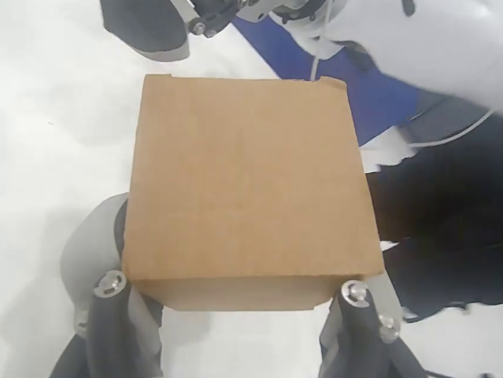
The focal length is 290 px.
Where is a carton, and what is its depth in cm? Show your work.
Pixel: (248, 187)
Opposite edges: (129, 192), (369, 196)
Span in pixels = √((369 - 129)² + (196 - 192)²) = 240 px
Actual span ≈ 7.9 cm
Distance from the camera = focal length · actual span / span in pixels = 290 · 7.9 / 240 = 9.5 cm
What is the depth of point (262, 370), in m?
0.23
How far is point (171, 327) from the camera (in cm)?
19.6
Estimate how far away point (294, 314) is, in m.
0.28
